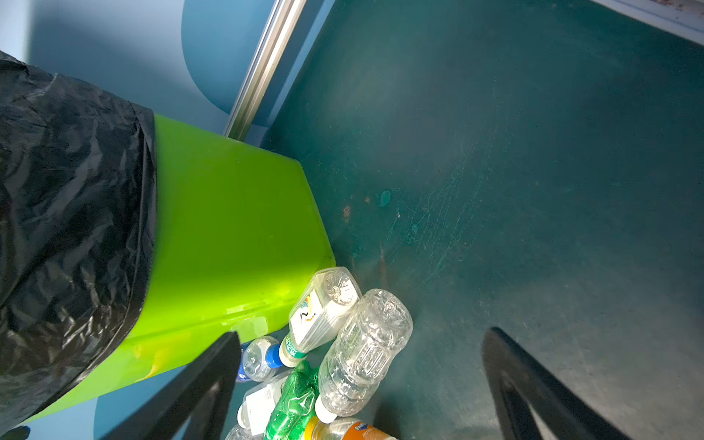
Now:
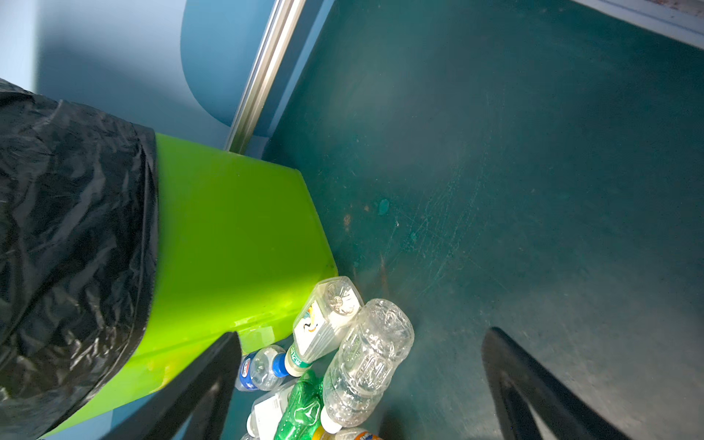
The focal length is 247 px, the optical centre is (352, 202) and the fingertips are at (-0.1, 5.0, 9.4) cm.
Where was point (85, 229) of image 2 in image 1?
[81, 204]
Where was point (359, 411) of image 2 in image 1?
[355, 400]
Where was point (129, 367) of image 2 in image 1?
[122, 350]
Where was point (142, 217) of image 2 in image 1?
[140, 197]
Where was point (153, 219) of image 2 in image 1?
[151, 199]
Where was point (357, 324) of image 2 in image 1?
[357, 313]
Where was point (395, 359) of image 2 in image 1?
[394, 348]
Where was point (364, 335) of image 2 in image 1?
[363, 324]
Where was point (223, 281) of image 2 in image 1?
[221, 266]
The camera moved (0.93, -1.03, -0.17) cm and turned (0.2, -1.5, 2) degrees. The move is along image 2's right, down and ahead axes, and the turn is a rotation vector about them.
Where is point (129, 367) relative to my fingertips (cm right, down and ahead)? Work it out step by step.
Same point in image 1: (122, 350)
Lens distortion: small, but non-square pixels can throw off triangulation
Estimated depth ≈ 21.0 cm
Right of the camera ≈ -18.9 cm
Down from the camera ≈ 13.2 cm
Offset = (right, down, depth) - fingertips = (-18.9, 13.2, 21.0) - (-0.1, 5.0, 9.4) = (-18.8, 8.2, 11.6) cm
Is that point where the fingertips would close? no
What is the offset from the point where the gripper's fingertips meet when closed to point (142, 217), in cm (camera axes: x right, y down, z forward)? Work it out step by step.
Same point in image 1: (140, 197)
Lens distortion: small, but non-square pixels can throw off triangulation
Estimated depth ≈ 23.1 cm
Right of the camera = (x - centre x) × depth / focal length = (142 - 352) × 23.1 / 247 = -19.6 cm
Down from the camera = (y - centre y) × depth / focal length = (217 - 202) × 23.1 / 247 = 1.4 cm
Offset = (right, down, depth) - fingertips = (-19.6, 1.4, 23.1) - (-0.1, 5.0, 9.4) = (-19.5, -3.6, 13.7) cm
Is that point where the fingertips would close? no
